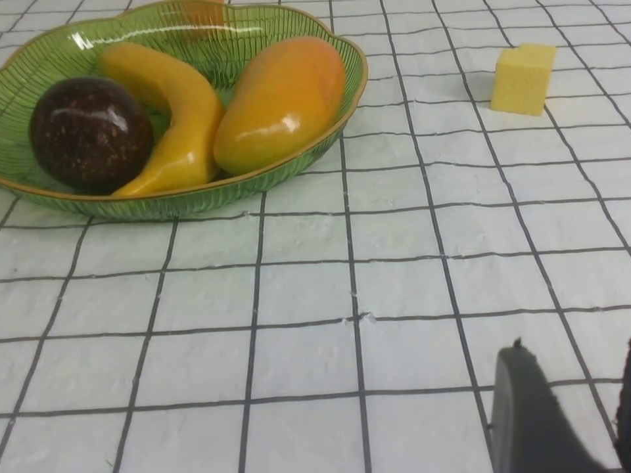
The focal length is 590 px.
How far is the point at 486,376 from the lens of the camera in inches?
9.85

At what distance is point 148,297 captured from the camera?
29.8cm

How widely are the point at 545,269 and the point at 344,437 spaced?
0.135m

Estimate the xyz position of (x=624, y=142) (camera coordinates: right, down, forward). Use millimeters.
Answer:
(194, -59, 368)

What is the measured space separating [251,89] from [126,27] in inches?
6.60

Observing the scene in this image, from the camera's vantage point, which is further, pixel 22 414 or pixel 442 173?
pixel 442 173

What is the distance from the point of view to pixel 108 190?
340 mm

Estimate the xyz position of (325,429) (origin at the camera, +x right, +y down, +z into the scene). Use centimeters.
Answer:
(0.4, 7.7, 23.8)

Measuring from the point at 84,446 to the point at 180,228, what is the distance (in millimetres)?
130

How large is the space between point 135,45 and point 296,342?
265 millimetres

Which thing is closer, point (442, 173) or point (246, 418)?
point (246, 418)

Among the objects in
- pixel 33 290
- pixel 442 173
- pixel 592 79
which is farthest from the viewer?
pixel 592 79

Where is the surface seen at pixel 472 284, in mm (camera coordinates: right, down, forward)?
(77, 23, 290)

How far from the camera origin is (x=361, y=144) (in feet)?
1.264

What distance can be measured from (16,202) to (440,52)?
0.322m

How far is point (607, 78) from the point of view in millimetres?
428

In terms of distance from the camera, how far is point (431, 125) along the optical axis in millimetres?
397

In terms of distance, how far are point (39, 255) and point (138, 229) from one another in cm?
5.1

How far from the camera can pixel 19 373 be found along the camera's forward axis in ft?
0.884

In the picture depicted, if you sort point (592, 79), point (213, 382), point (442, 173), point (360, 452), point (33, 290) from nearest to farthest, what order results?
1. point (360, 452)
2. point (213, 382)
3. point (33, 290)
4. point (442, 173)
5. point (592, 79)

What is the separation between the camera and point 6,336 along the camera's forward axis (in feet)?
0.938

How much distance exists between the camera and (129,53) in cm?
41.4
